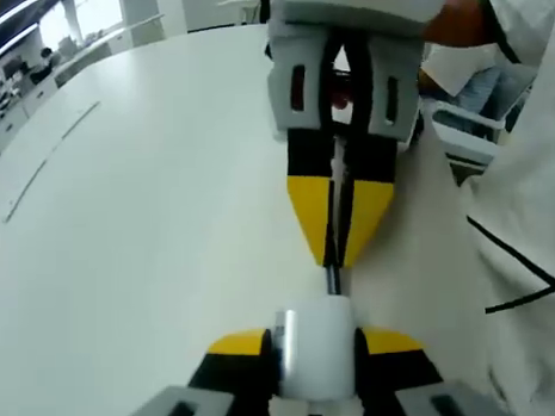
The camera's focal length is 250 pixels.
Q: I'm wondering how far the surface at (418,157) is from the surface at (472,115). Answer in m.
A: About 0.60 metres.
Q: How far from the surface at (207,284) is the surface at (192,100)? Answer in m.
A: About 0.25 metres.
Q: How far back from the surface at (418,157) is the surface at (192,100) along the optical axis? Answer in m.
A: About 0.10 metres.
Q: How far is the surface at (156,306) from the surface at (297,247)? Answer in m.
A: About 0.10 metres.
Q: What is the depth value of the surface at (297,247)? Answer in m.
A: About 0.16 metres.
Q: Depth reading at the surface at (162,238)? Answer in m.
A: About 0.17 metres.
